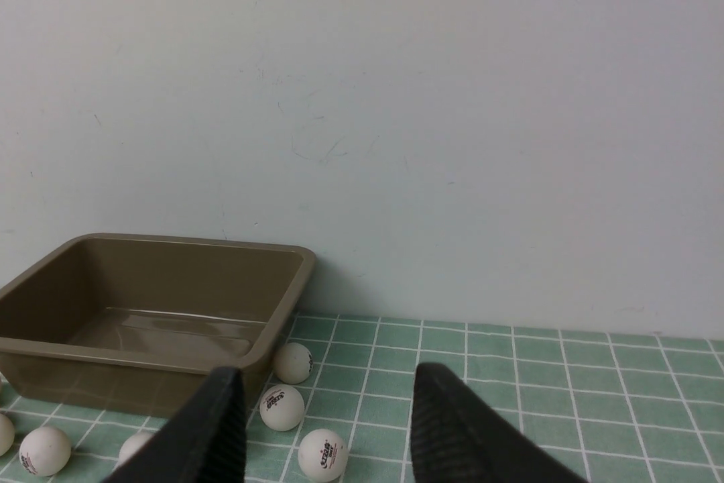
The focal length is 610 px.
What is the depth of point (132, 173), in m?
0.707
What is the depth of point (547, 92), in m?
0.558
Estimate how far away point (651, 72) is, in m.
0.528
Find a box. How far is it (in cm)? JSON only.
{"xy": [100, 354], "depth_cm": 52.6}
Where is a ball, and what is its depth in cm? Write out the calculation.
Location: (281, 406)
Edges: (271, 387), (292, 428)
Size in pixels = sqrt((292 - 271)**2 + (428 - 387)**2) = 46 px
Real size ~ 4.0 cm
Distance from the camera = focal length * real size / size in pixels = 610 * 4.0 / 46 = 53.0 cm
